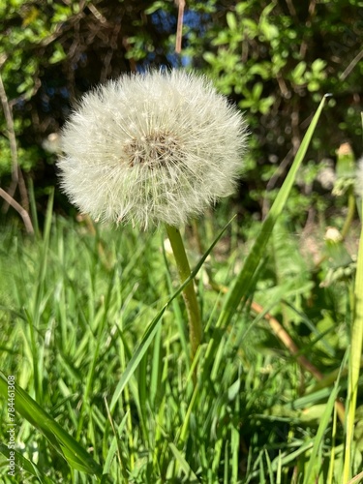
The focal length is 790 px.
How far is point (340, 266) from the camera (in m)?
0.256
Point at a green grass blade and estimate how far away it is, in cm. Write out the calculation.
Pixel: (265, 229)
Endpoints: (221, 326), (325, 96)
Size in pixels = √((325 − 221)² + (326 − 96)²) = 252 px
Actual size ≈ 6.9 cm
Distance from the camera = focal length × actual size ÷ size in pixels = 790 × 6.9 ÷ 252 = 21.6 cm
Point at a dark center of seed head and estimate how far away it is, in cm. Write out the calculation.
Pixel: (152, 150)
Endpoints: (127, 155), (179, 144)
Size in pixels = √((179 − 127)² + (155 − 144)²) = 53 px
Actual size ≈ 1.4 cm
Distance from the camera = focal length × actual size ÷ size in pixels = 790 × 1.4 ÷ 53 = 20.9 cm
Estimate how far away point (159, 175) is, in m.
0.204
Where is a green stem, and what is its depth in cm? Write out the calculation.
Pixel: (187, 289)
Endpoints: (173, 226), (194, 356)
Size in pixels = √((194 − 173)² + (356 − 226)²) = 132 px
Actual size ≈ 3.5 cm
Distance from the camera = focal length × actual size ÷ size in pixels = 790 × 3.5 ÷ 132 = 20.9 cm
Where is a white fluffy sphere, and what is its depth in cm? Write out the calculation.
Pixel: (151, 149)
Endpoints: (60, 168), (244, 128)
Size in pixels = √((244 − 60)² + (168 − 128)²) = 188 px
Actual size ≈ 5.0 cm
Distance from the camera = focal length × actual size ÷ size in pixels = 790 × 5.0 ÷ 188 = 21.0 cm
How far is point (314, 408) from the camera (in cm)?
24.6
